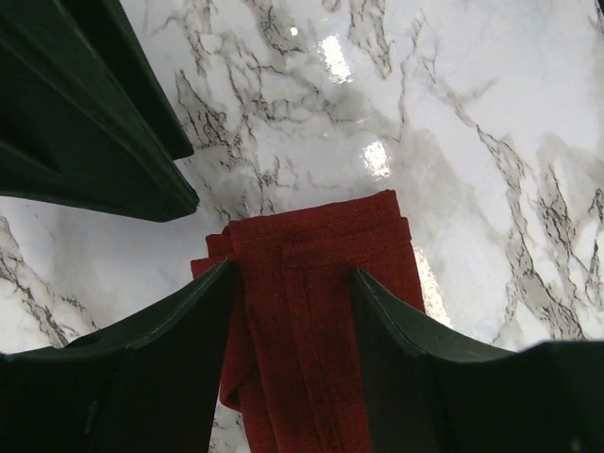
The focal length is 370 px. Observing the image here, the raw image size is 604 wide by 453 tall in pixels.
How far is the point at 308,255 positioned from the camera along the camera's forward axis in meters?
0.147

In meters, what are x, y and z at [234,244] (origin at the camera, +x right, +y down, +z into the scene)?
(-0.028, 0.006, 0.147)

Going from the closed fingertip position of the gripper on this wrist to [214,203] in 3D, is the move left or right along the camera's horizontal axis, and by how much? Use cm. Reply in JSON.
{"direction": "left", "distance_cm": 3.6}

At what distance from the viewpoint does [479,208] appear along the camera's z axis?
0.180 meters

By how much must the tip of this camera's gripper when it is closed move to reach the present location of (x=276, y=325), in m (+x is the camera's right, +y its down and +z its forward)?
(-0.005, 0.020, 0.002)

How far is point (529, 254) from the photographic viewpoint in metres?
0.181

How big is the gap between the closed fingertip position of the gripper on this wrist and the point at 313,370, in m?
0.040

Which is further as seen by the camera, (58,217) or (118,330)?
(58,217)

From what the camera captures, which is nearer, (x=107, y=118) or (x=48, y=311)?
(x=107, y=118)

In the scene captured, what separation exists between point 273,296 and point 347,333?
0.114ft

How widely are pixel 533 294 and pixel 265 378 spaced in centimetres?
13.6

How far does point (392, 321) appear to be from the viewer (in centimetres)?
8.9

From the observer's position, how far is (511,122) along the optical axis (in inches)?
7.15

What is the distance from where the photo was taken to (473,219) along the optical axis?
0.180 m

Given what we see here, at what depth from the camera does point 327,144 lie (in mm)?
178

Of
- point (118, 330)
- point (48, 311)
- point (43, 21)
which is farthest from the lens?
point (48, 311)

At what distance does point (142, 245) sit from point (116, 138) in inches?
3.91

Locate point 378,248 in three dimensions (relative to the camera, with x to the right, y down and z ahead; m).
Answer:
(0.031, 0.007, 0.153)

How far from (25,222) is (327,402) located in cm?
16.2

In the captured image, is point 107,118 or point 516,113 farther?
point 516,113

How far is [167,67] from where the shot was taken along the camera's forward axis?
6.94 inches

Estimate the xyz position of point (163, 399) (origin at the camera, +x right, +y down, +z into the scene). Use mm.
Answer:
(-30, 36, 79)

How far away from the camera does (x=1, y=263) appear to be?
173mm

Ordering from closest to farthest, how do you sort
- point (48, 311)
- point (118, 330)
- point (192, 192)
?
point (118, 330)
point (192, 192)
point (48, 311)

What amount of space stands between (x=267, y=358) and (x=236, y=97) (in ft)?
0.395

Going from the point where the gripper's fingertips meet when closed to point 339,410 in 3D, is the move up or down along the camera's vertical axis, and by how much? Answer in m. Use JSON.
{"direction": "down", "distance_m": 0.056}

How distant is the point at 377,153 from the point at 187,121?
0.093m
